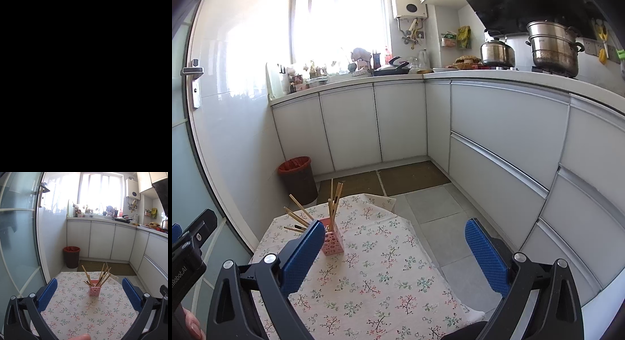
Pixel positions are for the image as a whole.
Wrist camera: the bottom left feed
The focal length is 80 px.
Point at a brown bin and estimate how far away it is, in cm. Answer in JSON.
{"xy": [71, 257], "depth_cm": 114.6}
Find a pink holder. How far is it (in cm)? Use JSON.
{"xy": [94, 290], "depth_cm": 48.1}
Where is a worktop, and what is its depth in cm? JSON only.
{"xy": [77, 314], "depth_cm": 36.8}
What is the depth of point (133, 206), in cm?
138.5
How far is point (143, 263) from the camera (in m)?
0.954
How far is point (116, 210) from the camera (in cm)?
152.4
